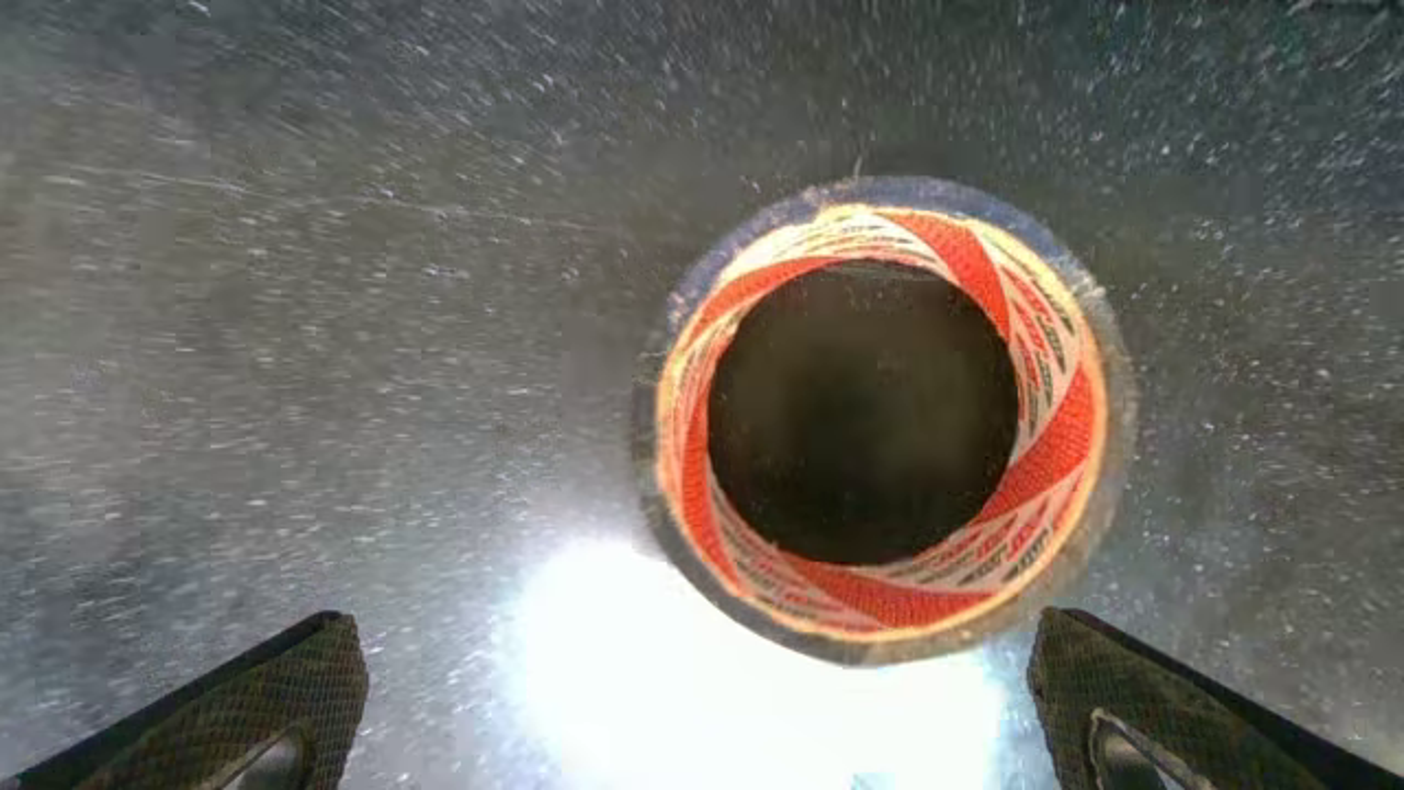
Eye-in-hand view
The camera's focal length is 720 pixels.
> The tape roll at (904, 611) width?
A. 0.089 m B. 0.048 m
A
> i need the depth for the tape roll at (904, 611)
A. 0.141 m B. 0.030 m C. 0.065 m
A
